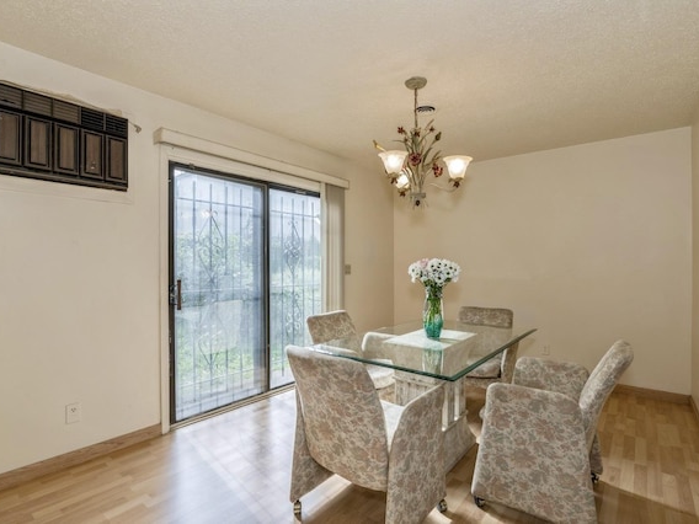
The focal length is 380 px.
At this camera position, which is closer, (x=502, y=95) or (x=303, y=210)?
(x=502, y=95)

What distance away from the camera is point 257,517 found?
1943mm

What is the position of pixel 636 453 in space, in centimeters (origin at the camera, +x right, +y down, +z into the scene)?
(199, 132, 255)

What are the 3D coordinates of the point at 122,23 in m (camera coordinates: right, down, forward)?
(-1.20, -1.26, 2.01)

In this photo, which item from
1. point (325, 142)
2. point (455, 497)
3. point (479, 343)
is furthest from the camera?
point (325, 142)

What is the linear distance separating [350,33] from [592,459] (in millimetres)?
2794

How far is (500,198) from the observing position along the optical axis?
4450 millimetres

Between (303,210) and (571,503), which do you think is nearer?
(571,503)

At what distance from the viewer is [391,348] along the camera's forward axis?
2.41m

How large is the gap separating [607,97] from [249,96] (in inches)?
107

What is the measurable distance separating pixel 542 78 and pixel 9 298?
362cm

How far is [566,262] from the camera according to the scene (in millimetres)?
4015

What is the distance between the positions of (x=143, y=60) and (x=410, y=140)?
5.72 feet

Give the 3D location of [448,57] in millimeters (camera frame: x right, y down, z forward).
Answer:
(603, -1244, 2265)

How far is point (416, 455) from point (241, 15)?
2308 mm

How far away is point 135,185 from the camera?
109 inches

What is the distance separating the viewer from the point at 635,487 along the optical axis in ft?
7.06

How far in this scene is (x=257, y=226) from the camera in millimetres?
3608

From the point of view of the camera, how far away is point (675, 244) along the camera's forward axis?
3.48m

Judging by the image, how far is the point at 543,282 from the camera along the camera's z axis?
13.6 ft

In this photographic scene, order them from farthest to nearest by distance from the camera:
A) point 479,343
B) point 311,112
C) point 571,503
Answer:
point 311,112 → point 479,343 → point 571,503

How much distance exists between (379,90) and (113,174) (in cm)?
195

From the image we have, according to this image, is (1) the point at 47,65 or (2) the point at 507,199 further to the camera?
(2) the point at 507,199
